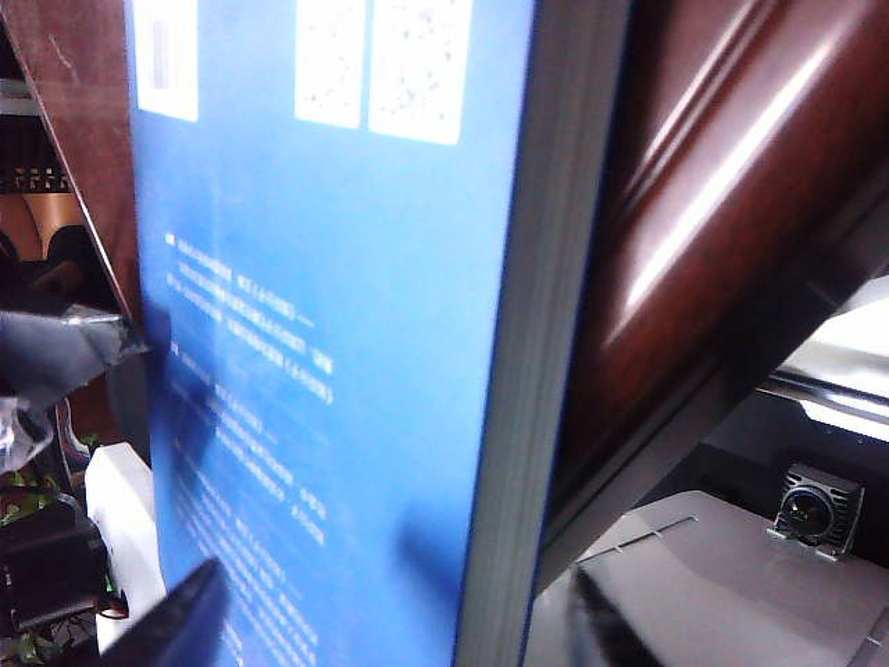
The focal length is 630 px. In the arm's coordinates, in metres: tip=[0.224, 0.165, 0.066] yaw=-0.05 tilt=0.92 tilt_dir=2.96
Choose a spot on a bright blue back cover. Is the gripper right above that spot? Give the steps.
Bright blue back cover: pixel (322, 249)
Going straight down, the gripper lands at: (419, 578)
Offset right in the picture ≈ -0.036 m
Offset up in the picture ≈ 0.052 m
Picture right, in the arm's axes = (cos(yaw), sin(yaw)) = (cos(-0.05), sin(-0.05)) = (0.999, -0.050)
Picture up, in the arm's axes = (-sin(yaw), cos(yaw)) = (0.050, 0.999)
Move = offset right × picture right + offset up × picture up = -0.036 × (0.999, -0.050) + 0.052 × (0.050, 0.999) = (-0.033, 0.054) m
Goal = tip + move = (0.224, 0.165) + (-0.033, 0.054) = (0.191, 0.219) m
Length of the move = √((-0.033)² + 0.054²) = 0.063 m
Lined up (within 0.02 m)? 0.063 ≥ 0.02, so no
